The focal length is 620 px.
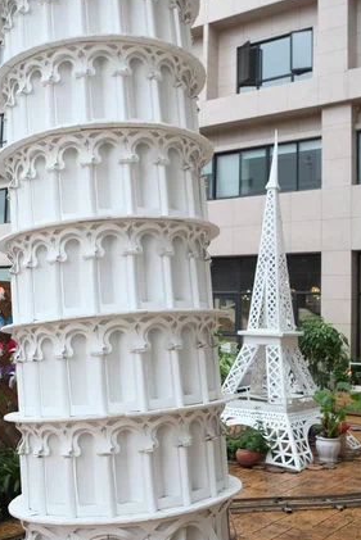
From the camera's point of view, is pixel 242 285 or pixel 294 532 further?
pixel 242 285

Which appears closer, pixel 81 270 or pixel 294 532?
pixel 81 270

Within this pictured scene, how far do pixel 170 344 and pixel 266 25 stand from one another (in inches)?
661

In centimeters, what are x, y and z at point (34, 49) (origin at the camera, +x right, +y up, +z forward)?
(-101, 153, 430)

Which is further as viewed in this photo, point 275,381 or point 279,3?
point 279,3

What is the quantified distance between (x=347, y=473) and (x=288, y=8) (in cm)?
1416

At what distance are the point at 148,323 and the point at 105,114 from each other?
147cm

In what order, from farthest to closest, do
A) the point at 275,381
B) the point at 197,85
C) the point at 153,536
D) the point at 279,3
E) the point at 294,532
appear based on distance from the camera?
the point at 279,3
the point at 275,381
the point at 294,532
the point at 197,85
the point at 153,536

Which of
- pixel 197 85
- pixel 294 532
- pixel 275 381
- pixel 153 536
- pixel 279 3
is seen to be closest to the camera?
pixel 153 536

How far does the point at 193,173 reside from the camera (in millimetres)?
4637

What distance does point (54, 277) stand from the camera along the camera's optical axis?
166 inches

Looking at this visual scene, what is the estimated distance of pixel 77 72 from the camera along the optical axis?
4.27 meters

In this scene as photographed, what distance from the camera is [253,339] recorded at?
35.9 feet

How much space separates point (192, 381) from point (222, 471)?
0.76m

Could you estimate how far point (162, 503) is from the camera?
4.11 metres

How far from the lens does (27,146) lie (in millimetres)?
4406

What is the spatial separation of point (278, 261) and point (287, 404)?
8.07 feet

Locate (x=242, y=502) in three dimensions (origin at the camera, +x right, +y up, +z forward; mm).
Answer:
(758, -2858, 7685)

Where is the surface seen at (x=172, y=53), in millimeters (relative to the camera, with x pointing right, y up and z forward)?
(-56, 1571, 4507)

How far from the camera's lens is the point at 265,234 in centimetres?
1094

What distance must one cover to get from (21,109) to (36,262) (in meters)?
1.13

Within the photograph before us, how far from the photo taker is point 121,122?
4.17 meters

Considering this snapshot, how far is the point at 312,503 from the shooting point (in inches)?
299
